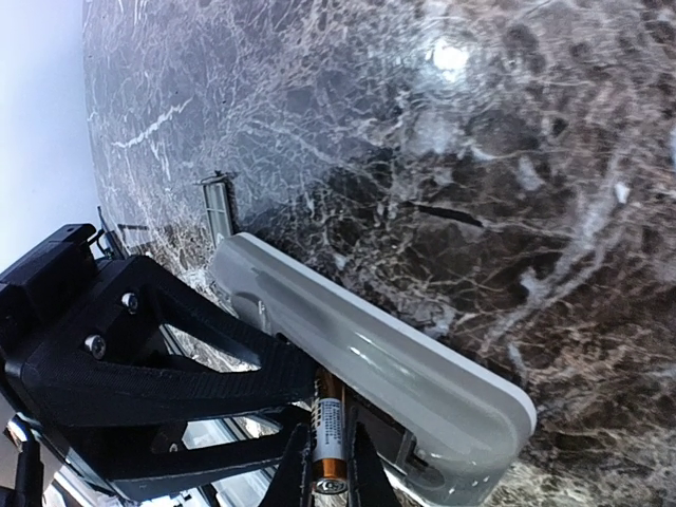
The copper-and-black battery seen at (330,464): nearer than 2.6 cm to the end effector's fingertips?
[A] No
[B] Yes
B
